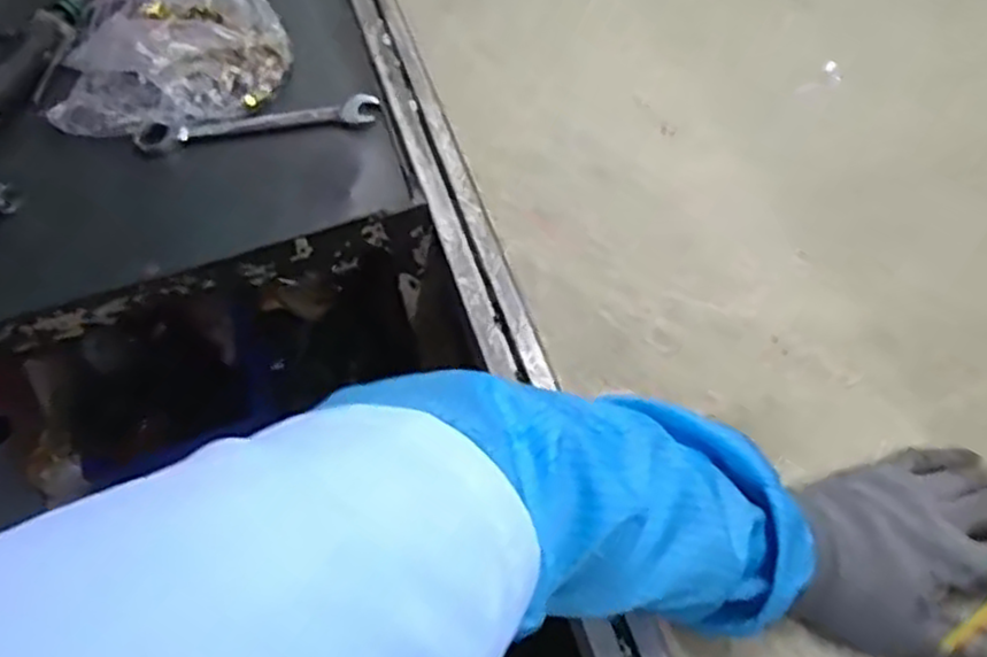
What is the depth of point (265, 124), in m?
0.703
